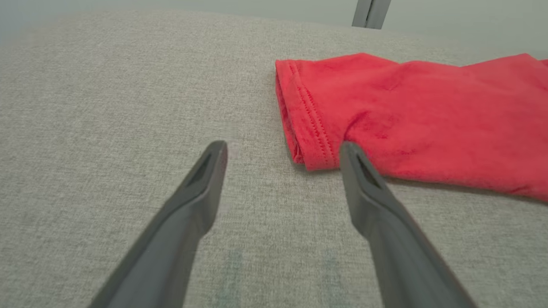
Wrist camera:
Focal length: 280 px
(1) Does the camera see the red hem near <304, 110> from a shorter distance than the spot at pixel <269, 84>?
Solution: Yep
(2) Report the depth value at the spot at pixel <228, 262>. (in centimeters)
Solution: Roughly 14.5 centimeters.
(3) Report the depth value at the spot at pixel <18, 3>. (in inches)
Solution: 23.8 inches from the camera.
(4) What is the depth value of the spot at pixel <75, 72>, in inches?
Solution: About 9.5 inches.
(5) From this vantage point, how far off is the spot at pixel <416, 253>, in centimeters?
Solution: Depth: 6.5 centimeters.
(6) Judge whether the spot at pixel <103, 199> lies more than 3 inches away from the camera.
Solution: Yep
